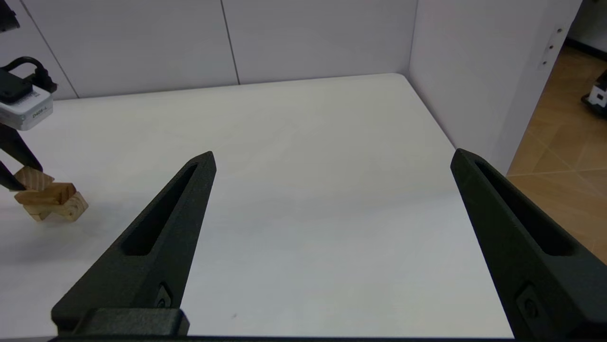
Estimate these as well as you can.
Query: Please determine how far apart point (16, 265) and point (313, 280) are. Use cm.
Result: About 33.4cm.
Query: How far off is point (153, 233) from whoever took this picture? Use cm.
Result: About 8.8cm.
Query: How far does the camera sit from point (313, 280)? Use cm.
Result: About 29.8cm.
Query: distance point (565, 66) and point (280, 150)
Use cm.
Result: About 274.1cm.
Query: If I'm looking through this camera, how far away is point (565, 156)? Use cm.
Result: About 147.7cm.
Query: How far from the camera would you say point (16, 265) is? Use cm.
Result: About 34.2cm.
